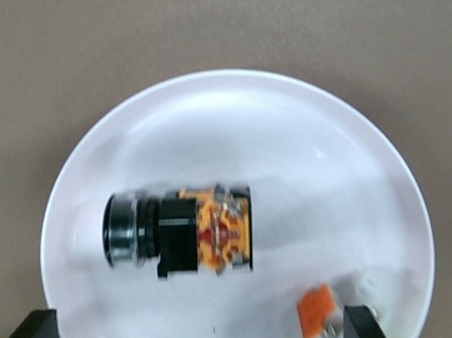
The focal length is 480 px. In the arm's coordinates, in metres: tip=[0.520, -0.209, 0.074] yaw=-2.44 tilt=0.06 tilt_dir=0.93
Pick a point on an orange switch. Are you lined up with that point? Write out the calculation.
Orange switch: at (181, 231)
Going straight down, the gripper lands at: (214, 259)
Offset right in the image ~ -0.014 m
Offset up in the image ~ 0.013 m
Image right, in the arm's axes = (cos(yaw), sin(yaw)) = (cos(-2.44), sin(-2.44)) = (-0.764, -0.645)
Image up, in the arm's axes = (-sin(yaw), cos(yaw)) = (0.645, -0.764)
Move = offset right * image right + offset up * image up = -0.014 * (-0.764, -0.645) + 0.013 * (0.645, -0.764) = (0.019, -0.001) m
New position = tip + move = (0.520, -0.209) + (0.019, -0.001) = (0.539, -0.210) m
Length of the move = sqrt(0.019**2 + (-0.001)**2) = 0.019 m
Lined up (within 0.02 m)? 0.019 < 0.02, so yes
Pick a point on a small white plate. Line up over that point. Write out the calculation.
Small white plate: at (242, 139)
Going straight down, the gripper lands at: (214, 259)
Offset right in the image ~ 0.013 m
Offset up in the image ~ 0.051 m
Image right, in the arm's axes = (cos(yaw), sin(yaw)) = (cos(-2.44), sin(-2.44)) = (-0.764, -0.645)
Image up, in the arm's axes = (-sin(yaw), cos(yaw)) = (0.645, -0.764)
Move = offset right * image right + offset up * image up = 0.013 * (-0.764, -0.645) + 0.051 * (0.645, -0.764) = (0.023, -0.047) m
New position = tip + move = (0.520, -0.209) + (0.023, -0.047) = (0.543, -0.256) m
Length of the move = sqrt(0.023**2 + (-0.047)**2) = 0.052 m
Lined up to begin with (within 0.02 m)? 0.052 >= 0.02, so no
